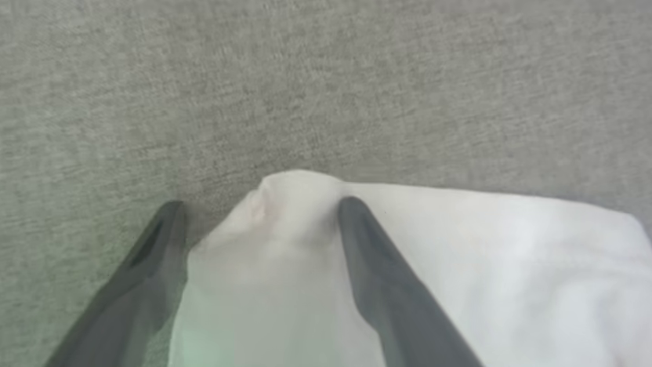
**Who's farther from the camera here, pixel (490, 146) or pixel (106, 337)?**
pixel (490, 146)

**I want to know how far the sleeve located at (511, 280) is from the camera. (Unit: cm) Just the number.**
12.7

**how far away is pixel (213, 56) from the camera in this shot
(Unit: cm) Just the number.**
11.0

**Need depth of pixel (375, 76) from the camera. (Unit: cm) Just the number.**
12.0

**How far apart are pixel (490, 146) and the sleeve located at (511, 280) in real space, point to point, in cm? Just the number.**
4.3

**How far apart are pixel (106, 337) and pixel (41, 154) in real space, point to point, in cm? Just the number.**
6.8

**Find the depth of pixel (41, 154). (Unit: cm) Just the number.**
10.1

